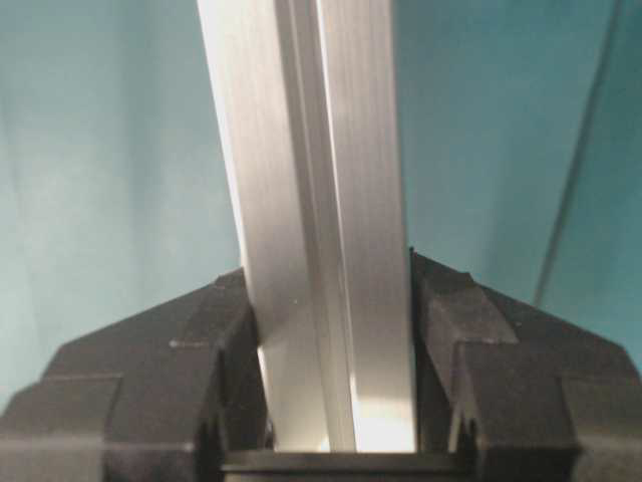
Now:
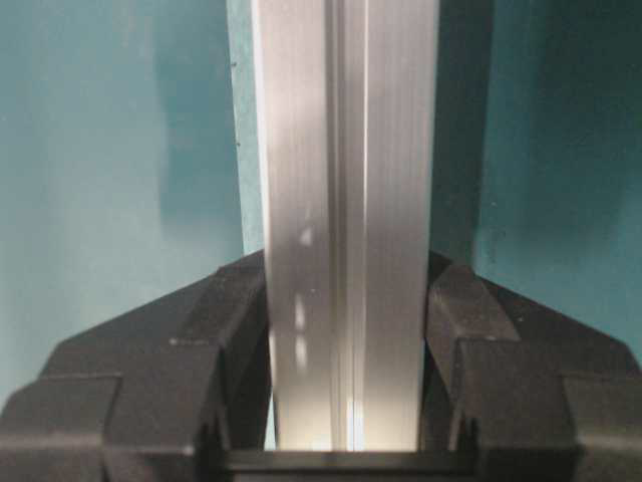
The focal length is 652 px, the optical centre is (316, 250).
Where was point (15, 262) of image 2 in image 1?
[135, 112]
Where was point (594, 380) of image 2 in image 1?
on the gripper
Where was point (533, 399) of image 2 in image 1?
on the gripper
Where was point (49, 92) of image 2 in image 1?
[163, 32]
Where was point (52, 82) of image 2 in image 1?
[165, 27]
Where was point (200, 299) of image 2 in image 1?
on the gripper
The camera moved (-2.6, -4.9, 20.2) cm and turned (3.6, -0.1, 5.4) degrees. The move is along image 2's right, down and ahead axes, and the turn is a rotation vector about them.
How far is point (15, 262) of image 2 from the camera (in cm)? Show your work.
Match in image 1: (135, 112)
Lens distortion: small
Without the rotation = (135, 112) rotated by (-3.6, 0.1, -5.4) degrees = (128, 172)
Disparity in x = 128 - 15 = 113 px
Pixels from centre = 128 - 316 = -188 px
Depth = (focal length * move right - pixels from centre * move ahead) / disparity = (652 * (-2.6) - (-188) * 20.2) / 113 = (-1695.2 - (-3797.6)) / 113 = 2102.4 / 113 = 18.6 cm
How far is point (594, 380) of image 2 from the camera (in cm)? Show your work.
Match in image 1: it moves with the camera, so can't triangulate
Depth ~ 8.1 cm
